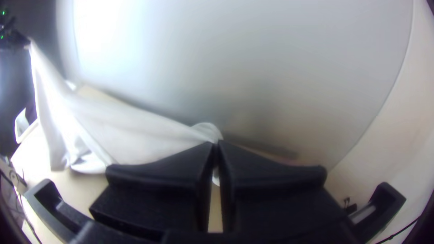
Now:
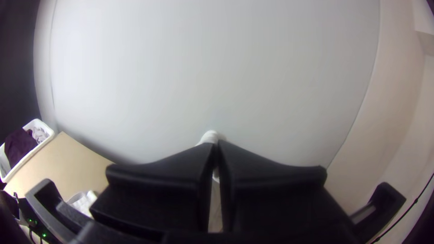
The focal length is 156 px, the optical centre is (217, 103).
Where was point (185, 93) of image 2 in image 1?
[212, 24]
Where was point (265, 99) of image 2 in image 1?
[301, 33]
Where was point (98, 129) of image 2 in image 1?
[121, 77]
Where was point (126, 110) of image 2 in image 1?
[150, 49]
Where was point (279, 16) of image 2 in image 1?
out of view
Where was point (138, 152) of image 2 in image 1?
[161, 97]
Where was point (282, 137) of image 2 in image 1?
[320, 83]
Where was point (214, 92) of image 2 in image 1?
[245, 21]
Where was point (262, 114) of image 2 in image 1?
[298, 50]
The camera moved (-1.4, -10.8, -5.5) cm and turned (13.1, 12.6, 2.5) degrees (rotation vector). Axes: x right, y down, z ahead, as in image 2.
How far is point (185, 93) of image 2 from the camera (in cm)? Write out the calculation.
Same point in image 1: (212, 24)
Lens distortion: too large to triangulate
Depth by eye ≈ 53.5 cm
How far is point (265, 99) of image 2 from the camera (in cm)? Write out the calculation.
Same point in image 1: (301, 33)
Lens distortion: too large to triangulate
Depth by eye ≈ 52.2 cm
